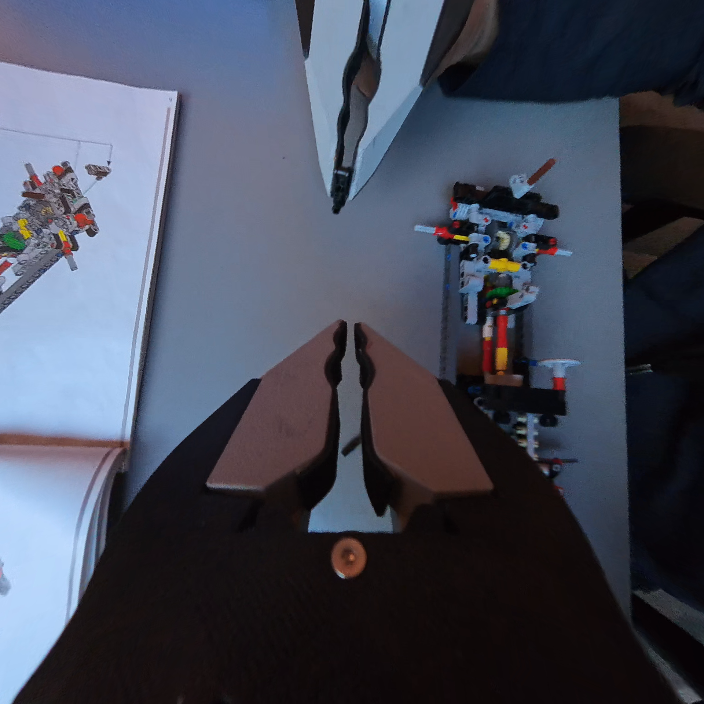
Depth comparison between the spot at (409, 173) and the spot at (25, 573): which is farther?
The spot at (409, 173)

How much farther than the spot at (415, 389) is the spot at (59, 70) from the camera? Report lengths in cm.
12.2 cm

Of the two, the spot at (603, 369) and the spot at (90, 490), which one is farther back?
The spot at (603, 369)

